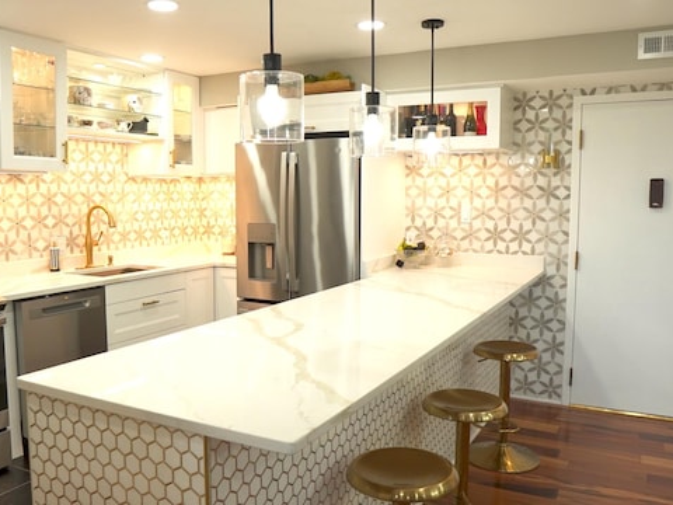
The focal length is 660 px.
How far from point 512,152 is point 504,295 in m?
1.53

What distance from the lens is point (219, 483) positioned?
1.64 metres

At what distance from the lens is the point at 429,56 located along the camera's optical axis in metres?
4.19

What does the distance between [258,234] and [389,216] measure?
2.97ft

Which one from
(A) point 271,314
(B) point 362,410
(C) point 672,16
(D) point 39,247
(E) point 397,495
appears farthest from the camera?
(D) point 39,247

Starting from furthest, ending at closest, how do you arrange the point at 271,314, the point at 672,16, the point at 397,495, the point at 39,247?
the point at 39,247 > the point at 672,16 > the point at 271,314 > the point at 397,495

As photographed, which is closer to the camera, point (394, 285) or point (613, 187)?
point (394, 285)

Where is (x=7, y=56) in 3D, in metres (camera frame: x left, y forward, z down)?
(1.78, 3.52, -1.06)

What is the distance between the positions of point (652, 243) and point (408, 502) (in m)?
3.08

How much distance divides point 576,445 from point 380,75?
8.42 ft

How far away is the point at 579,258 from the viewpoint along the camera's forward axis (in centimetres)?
444

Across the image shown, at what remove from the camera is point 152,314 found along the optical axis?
4.25 metres

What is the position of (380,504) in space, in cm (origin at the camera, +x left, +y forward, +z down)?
(-17, 254, 97)

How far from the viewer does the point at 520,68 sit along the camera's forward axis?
13.0 feet

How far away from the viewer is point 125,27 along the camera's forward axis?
354 centimetres

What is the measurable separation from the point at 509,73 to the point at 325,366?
8.79ft

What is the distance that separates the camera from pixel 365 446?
243cm

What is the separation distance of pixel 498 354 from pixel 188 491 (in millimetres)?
2139

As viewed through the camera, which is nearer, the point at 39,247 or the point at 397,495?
the point at 397,495

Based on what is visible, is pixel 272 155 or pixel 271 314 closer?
pixel 271 314

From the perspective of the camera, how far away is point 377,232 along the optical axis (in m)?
4.39

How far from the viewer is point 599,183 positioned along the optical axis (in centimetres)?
435

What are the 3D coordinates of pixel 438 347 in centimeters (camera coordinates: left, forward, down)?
(-35, 227, 32)
